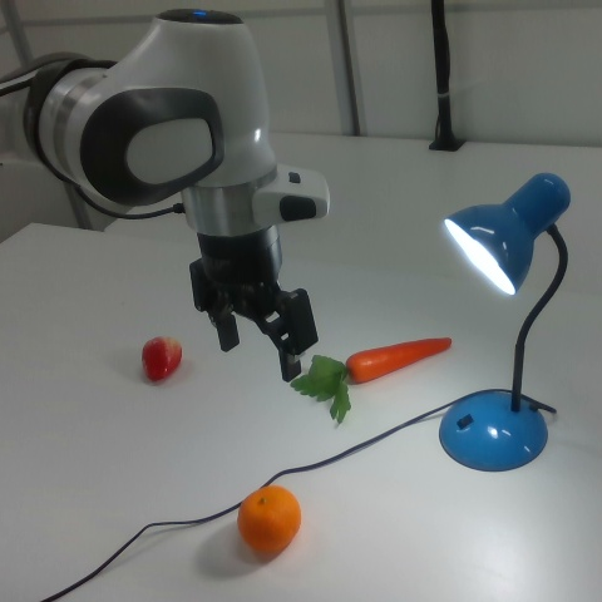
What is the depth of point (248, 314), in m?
0.73
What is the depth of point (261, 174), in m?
0.65
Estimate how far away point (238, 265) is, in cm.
68.4
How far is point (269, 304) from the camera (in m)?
0.71
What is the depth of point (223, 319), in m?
0.79
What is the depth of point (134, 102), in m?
0.55
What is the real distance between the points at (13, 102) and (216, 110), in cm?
16.3
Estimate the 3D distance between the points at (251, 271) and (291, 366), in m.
0.11
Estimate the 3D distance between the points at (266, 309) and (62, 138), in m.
0.24
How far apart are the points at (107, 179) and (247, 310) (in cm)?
20.9
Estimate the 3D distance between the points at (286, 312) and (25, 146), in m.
0.26
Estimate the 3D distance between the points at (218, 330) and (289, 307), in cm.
13.3
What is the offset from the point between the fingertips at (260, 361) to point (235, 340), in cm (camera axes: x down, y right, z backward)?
-2.1, -3.0, -2.5
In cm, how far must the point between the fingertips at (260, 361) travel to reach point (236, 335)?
4.5
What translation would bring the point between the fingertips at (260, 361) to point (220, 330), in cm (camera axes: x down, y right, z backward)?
-3.2, -4.2, -0.2
